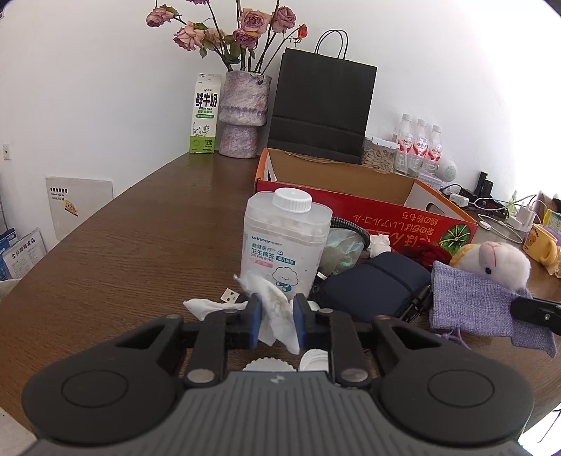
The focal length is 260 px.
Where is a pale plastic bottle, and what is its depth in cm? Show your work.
Pixel: (285, 227)
Edge pixels: (244, 229), (321, 253)
Size in pixels = sqrt((321 - 244)^2 + (253 - 229)^2) = 81 px
Physical size ≈ 6.2 cm
Distance = focal length * physical size / size in pixels = 260 * 6.2 / 81 = 19.9 cm
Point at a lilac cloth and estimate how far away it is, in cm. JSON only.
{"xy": [472, 303], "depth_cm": 19.0}
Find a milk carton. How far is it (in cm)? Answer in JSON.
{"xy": [207, 87], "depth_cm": 61.7}
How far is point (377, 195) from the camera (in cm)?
52.8
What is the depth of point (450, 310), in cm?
19.2
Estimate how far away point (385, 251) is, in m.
0.301
